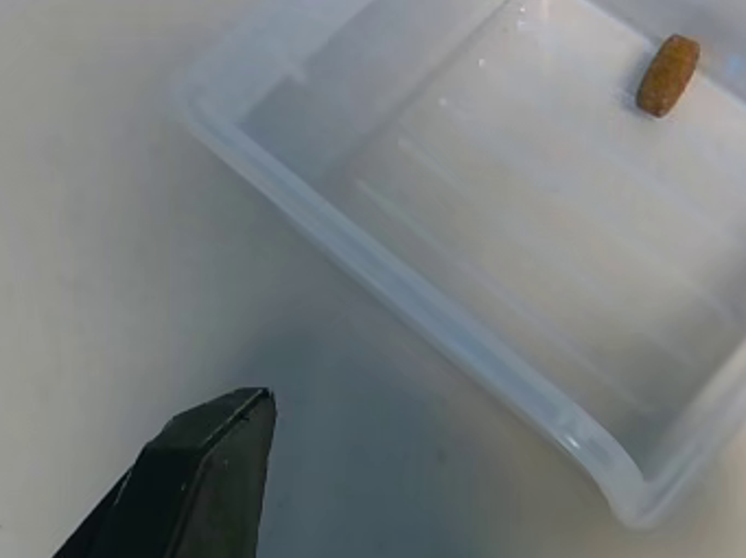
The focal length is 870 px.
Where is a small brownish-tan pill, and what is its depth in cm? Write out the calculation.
Position in the image: (670, 73)
Endpoints: (650, 112), (687, 37)
Apparent span = √((687 - 650)² + (112 - 37)²) = 84 px
Actual span ≈ 1.7 cm
Distance from the camera = focal length × actual span / apparent span = 870 × 1.7 / 84 = 17.6 cm
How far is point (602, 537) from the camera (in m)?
0.169
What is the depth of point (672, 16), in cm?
20.0
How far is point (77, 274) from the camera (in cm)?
19.9
